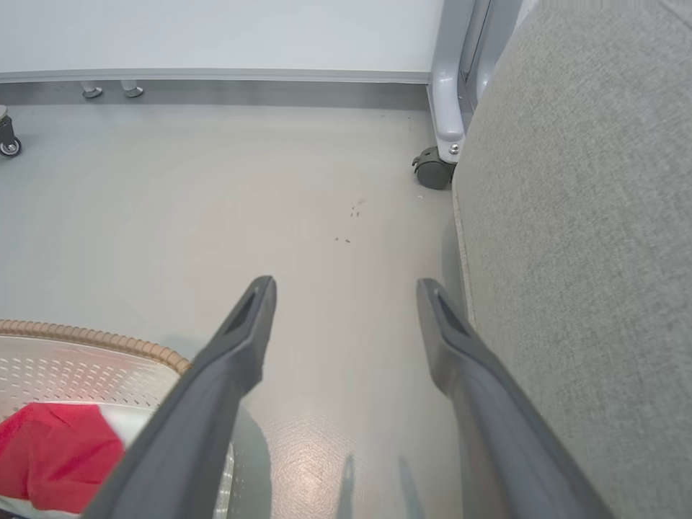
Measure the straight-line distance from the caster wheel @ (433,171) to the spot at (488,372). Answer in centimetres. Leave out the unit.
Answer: 47.9
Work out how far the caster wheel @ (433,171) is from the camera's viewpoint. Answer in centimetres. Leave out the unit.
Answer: 52.0
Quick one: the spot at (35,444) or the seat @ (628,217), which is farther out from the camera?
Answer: spot at (35,444)
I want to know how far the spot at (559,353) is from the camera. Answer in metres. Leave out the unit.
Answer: 0.171
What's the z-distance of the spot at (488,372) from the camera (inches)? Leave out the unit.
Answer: 3.0
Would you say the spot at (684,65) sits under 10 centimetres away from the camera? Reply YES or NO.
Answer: NO
